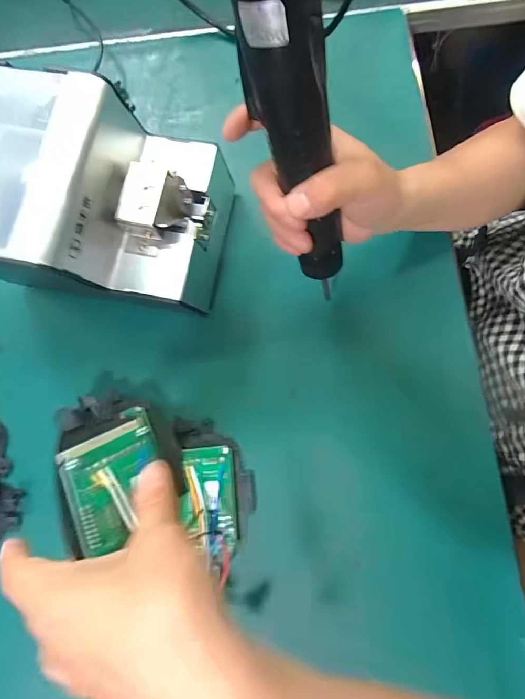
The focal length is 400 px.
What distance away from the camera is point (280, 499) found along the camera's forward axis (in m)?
0.350

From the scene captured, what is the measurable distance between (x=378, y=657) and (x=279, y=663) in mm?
166

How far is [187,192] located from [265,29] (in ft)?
0.465

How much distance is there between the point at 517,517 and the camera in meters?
0.467

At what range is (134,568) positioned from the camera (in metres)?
0.207

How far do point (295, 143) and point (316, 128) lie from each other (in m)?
0.014

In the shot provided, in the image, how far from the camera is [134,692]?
18.5 centimetres

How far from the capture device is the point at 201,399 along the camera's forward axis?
0.353m

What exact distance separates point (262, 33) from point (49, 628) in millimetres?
267

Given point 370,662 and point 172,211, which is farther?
point 370,662

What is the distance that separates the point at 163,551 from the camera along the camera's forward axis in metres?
0.212

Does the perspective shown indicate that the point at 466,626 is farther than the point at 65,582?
Yes

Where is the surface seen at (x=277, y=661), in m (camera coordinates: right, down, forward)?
(0.009, 0.125, 0.196)

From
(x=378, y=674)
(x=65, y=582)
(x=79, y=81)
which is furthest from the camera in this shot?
(x=378, y=674)

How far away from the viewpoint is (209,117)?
0.364 meters

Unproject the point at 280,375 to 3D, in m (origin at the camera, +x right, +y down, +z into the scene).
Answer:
(0.018, 0.015, 0.349)

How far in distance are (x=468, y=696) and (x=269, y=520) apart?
16.7 centimetres

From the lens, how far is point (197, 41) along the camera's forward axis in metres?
0.367

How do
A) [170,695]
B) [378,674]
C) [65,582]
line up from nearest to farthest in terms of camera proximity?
1. [170,695]
2. [65,582]
3. [378,674]

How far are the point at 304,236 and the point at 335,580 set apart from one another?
0.854 ft

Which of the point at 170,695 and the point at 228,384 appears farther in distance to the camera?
the point at 228,384

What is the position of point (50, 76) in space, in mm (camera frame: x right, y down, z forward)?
(-127, -168, 225)

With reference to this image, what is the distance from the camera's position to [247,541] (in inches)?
13.69
